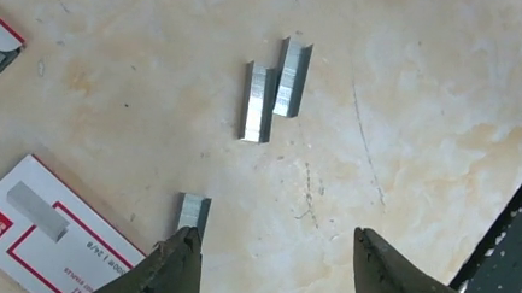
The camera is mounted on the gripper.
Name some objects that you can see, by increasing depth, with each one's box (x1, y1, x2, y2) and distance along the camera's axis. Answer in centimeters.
metal staple strip: [6, 182, 69, 242], 20.1 cm
metal staple strip: [177, 193, 212, 238], 23.4 cm
metal staple strip: [241, 63, 277, 143], 24.4 cm
metal staple strip: [274, 39, 313, 118], 25.1 cm

